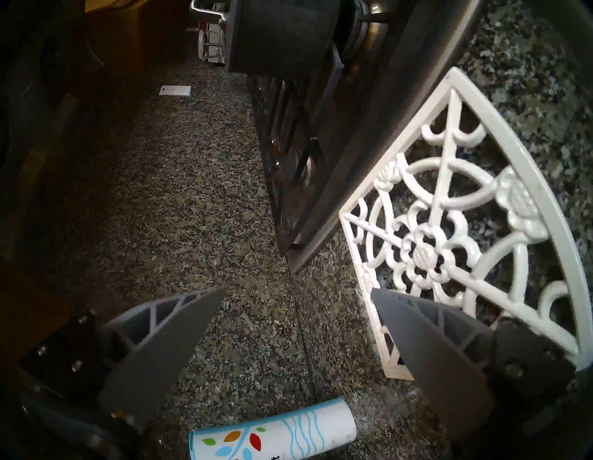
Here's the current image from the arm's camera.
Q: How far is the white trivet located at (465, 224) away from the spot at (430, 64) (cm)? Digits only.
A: 11.6
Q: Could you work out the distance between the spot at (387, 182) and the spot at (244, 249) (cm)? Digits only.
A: 39.6
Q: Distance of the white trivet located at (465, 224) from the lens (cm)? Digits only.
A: 11.9
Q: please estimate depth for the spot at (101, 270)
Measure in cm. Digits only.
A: 40.5
